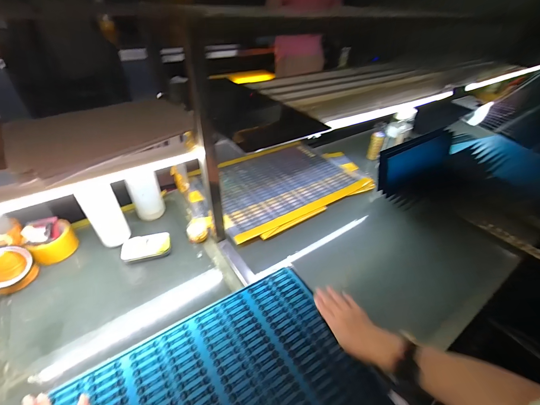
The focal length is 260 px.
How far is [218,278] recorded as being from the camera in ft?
2.040

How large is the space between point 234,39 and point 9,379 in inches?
73.02

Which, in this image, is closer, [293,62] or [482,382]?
[482,382]

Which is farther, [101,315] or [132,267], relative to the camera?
[132,267]

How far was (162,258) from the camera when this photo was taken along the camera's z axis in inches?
26.45

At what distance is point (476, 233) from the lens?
980 mm

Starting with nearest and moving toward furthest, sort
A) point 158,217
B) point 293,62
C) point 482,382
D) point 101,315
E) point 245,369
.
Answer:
1. point 482,382
2. point 245,369
3. point 101,315
4. point 158,217
5. point 293,62

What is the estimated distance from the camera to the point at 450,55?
923 mm

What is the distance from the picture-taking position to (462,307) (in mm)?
888

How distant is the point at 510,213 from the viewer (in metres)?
0.819

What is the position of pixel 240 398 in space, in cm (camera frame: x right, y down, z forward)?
(-5.0, 33.5, 44.1)

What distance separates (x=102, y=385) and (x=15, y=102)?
1.253m

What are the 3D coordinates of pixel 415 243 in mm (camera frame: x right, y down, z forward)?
(512, 143, 906)

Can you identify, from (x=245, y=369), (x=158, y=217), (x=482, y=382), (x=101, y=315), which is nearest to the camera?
(x=482, y=382)

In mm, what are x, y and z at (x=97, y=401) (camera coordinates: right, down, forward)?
(-286, 329, 427)

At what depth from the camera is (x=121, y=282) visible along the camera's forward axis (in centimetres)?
61.6

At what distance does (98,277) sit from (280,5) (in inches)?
54.60

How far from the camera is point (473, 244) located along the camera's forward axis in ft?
3.419

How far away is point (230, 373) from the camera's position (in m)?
0.469

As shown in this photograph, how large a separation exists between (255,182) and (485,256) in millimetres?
958

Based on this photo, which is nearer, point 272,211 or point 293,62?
point 272,211

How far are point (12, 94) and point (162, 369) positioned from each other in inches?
51.33

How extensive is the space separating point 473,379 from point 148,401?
0.511 m
